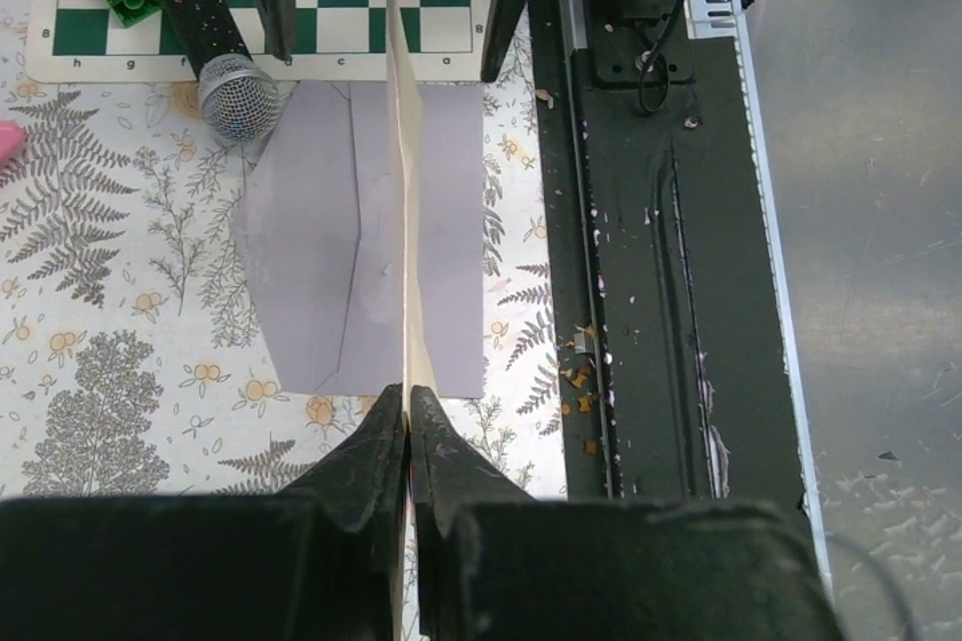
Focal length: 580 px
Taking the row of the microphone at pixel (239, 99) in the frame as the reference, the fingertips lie below it.
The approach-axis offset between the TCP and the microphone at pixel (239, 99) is 9.9 in.
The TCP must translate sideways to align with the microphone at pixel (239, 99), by 4.3 in left.
